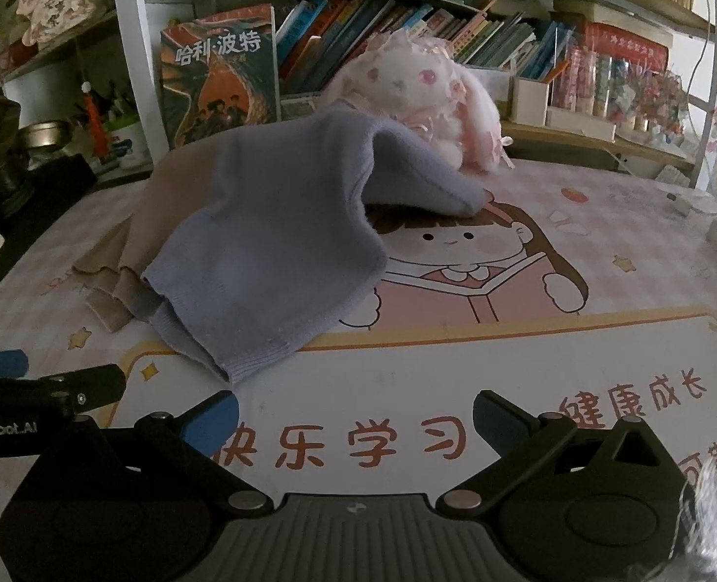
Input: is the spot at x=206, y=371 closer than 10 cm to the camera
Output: Nope.
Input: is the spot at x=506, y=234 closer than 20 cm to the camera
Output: Nope.
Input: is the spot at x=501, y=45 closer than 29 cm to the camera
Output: Nope.
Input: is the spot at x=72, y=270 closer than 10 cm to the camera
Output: Nope.
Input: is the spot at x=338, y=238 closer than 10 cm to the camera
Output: Nope.
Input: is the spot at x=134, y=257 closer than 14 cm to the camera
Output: Nope.
